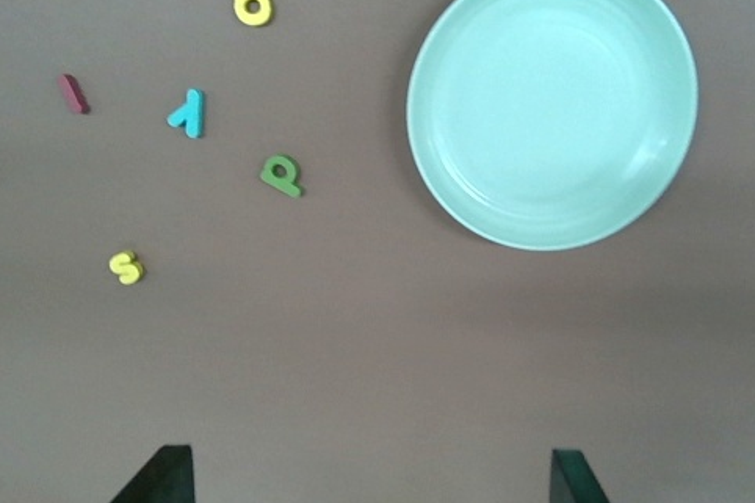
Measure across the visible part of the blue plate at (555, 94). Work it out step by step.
True size ≈ 19.8 cm
Opposite edges: (408, 104), (696, 104)
Size in the image = 696 - 408 = 288 px
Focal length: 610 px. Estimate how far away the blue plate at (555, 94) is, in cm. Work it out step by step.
Depth = focal length * true size / size in the image = 610 * 19.8 / 288 = 41.9 cm
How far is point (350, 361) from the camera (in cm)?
51.4
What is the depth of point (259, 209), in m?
0.472
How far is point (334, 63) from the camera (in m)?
0.435
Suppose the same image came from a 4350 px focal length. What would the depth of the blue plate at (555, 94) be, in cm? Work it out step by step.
Depth = focal length * true size / size in the image = 4350 * 19.8 / 288 = 299.1 cm
